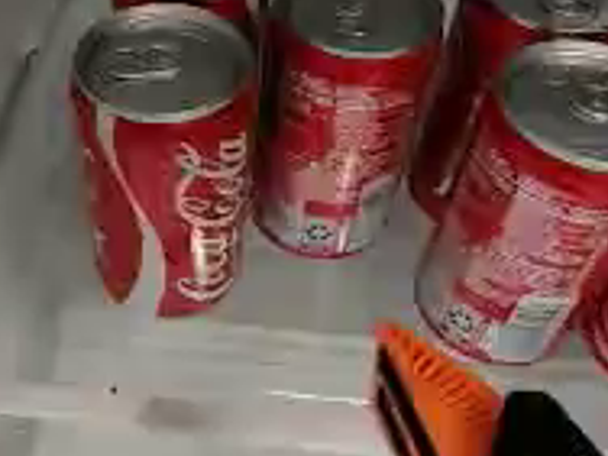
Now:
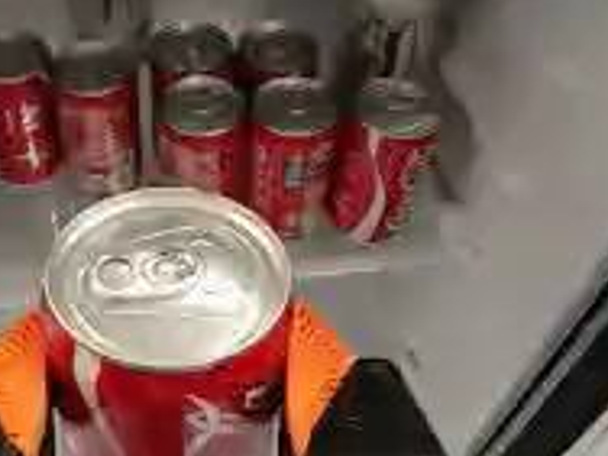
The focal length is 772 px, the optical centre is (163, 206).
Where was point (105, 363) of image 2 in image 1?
moved
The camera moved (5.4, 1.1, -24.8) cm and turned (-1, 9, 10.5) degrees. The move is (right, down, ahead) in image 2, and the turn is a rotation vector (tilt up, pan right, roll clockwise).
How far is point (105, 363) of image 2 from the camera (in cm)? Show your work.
In image 1: it moved, so can't triangulate
Depth ≈ 13.6 cm
